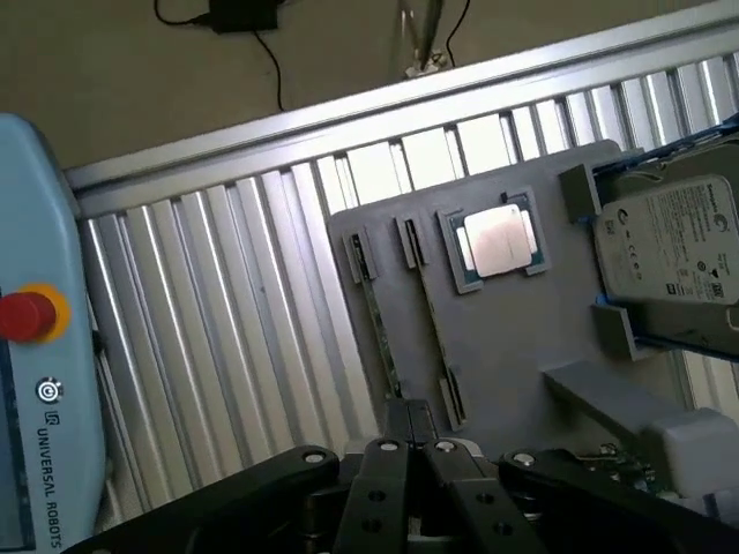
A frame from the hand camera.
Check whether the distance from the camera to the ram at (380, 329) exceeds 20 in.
Nope.
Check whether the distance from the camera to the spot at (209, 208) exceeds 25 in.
Nope.
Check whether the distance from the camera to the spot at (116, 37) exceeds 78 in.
Nope.
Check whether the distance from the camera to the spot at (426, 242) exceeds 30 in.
Nope.
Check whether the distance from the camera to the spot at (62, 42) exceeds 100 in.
Nope.
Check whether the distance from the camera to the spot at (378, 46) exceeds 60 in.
Nope.
